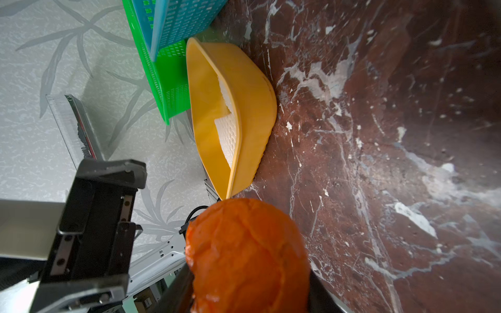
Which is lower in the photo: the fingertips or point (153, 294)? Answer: point (153, 294)
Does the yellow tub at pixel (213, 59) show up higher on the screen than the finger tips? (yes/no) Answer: yes
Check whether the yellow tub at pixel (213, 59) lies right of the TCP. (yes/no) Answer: no
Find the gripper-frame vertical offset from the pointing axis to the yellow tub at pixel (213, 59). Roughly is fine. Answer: up 4 inches
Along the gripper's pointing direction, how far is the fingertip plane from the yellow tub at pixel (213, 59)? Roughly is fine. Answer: 6 inches
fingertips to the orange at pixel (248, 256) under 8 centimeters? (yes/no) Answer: yes
